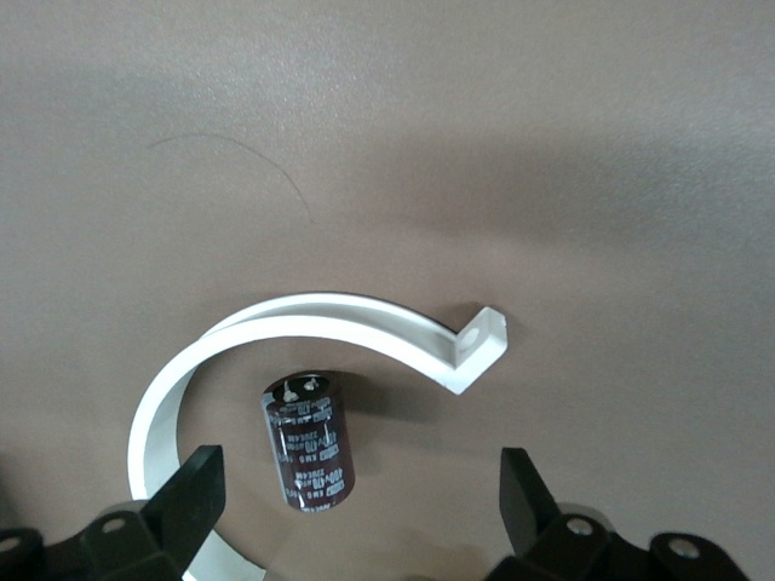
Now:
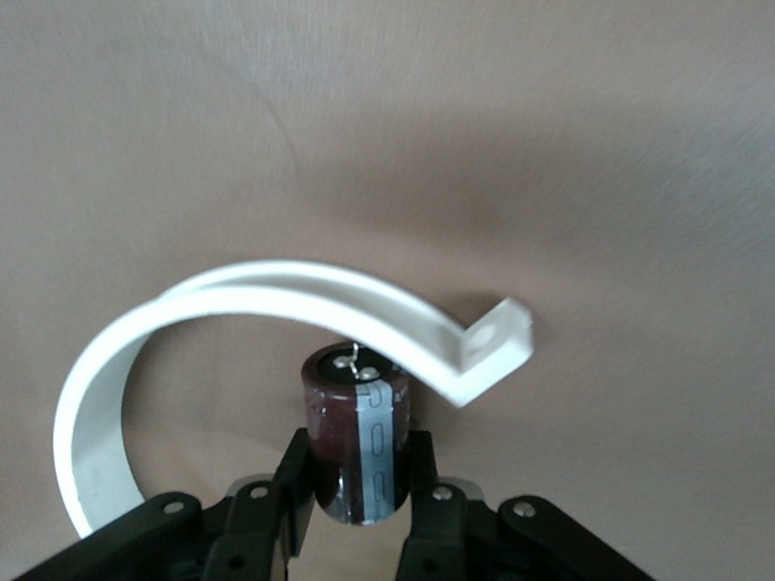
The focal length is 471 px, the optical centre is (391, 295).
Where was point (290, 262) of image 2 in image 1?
[311, 293]
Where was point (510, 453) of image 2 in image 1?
[507, 433]
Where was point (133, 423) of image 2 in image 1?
[187, 443]
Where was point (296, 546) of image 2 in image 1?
on the gripper
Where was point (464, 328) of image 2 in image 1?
[455, 333]
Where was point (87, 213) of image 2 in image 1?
[143, 270]
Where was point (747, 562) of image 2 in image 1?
[715, 505]
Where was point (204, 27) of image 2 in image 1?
[230, 119]
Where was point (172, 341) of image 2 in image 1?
[217, 369]
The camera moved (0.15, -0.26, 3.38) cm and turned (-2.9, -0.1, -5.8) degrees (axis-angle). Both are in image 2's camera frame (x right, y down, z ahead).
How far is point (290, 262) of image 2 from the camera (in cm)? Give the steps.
Same point in image 1: (311, 293)
Lens distortion: small
Without the rotation = (311, 293) rotated by (2.9, 0.1, 5.8) degrees = (314, 261)
Disparity in x = 314 - 290 = 24 px
Pixels from centre = 314 - 391 = -77 px
Depth = (focal length * move right - pixels from centre * move ahead) / disparity = (471 * 0.15 - (-77) * 3.38) / 24 = (70.65 - (-260.26)) / 24 = 330.91 / 24 = 13.8 cm
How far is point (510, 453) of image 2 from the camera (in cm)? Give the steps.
Same point in image 1: (507, 433)
Lens distortion: small
Without the rotation = (507, 433) rotated by (2.9, 0.1, 5.8) degrees = (493, 418)
Disparity in y = 418 - 453 = -35 px
Pixels from centre = 418 - 295 = 123 px
Depth = (focal length * move down - pixels from centre * move ahead) / disparity = (471 * (-0.26) - 123 * 3.38) / (-35) = (-122.46 - 415.74) / (-35) = -538.2 / (-35) = 15.4 cm
